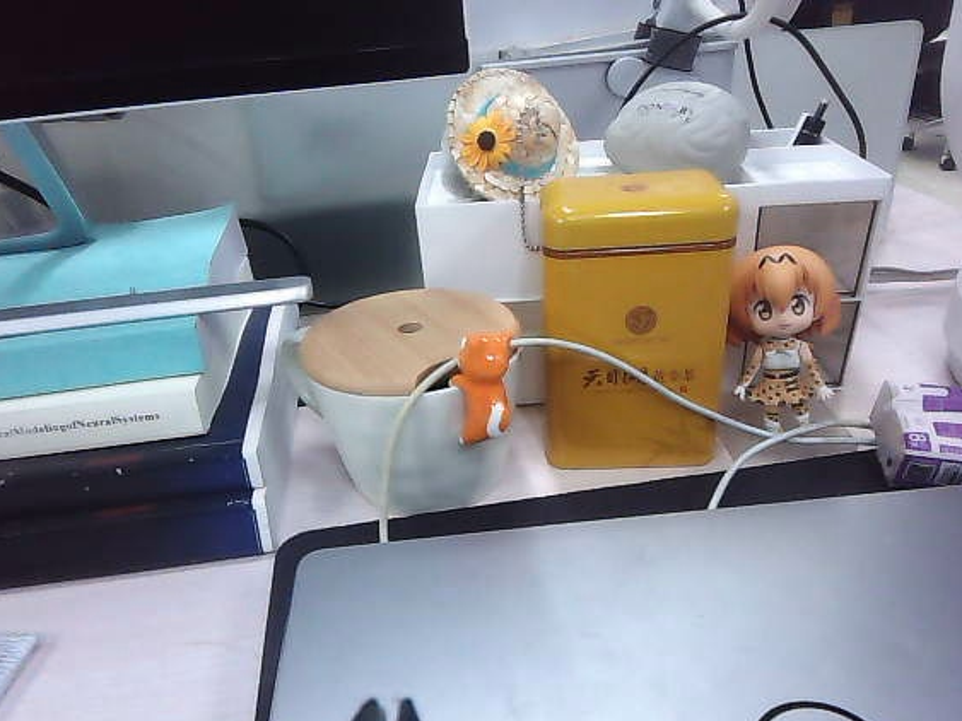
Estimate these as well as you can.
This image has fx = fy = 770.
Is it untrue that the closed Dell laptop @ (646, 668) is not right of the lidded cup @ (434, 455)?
yes

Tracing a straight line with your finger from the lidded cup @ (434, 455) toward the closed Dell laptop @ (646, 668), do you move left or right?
right

